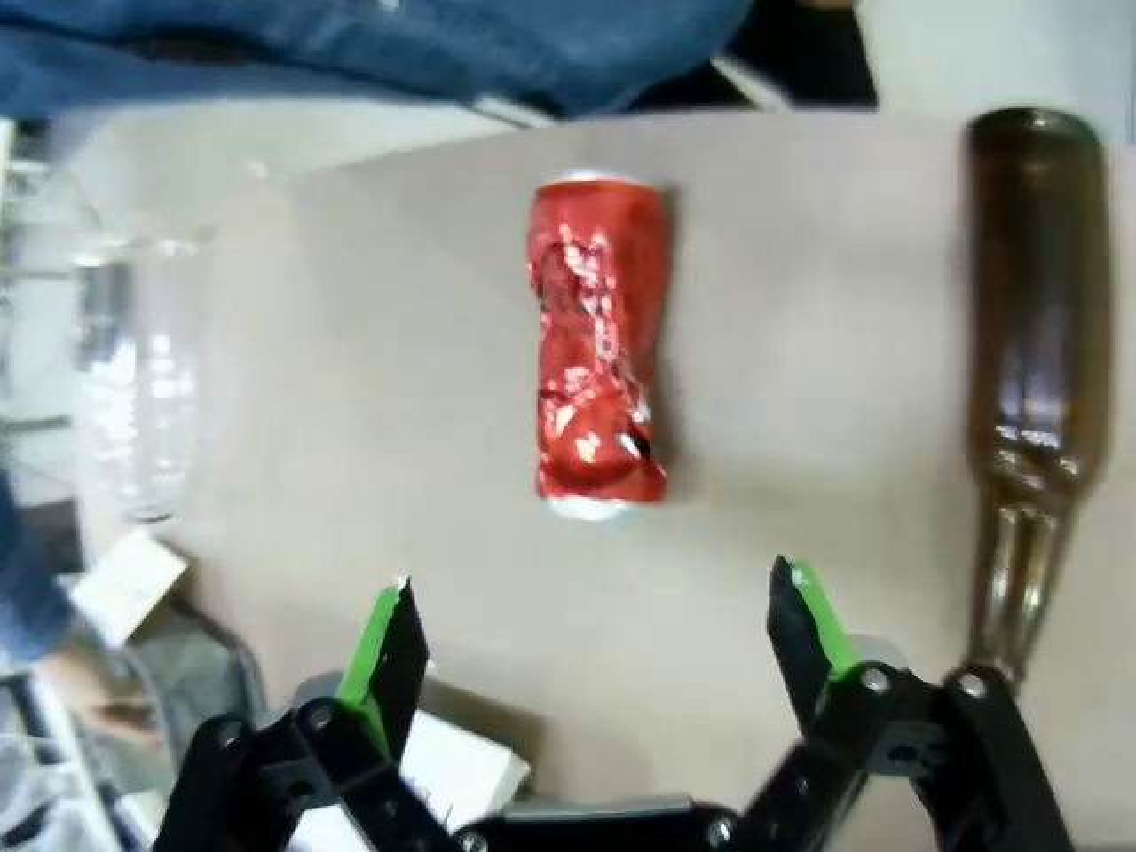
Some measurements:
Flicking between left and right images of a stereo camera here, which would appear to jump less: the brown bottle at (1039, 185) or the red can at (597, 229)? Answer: The red can.
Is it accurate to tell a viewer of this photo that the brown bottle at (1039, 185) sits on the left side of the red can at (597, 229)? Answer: No.
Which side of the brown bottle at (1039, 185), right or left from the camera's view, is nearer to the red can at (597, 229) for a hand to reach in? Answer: Left.
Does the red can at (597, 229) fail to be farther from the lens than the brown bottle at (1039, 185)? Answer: No.
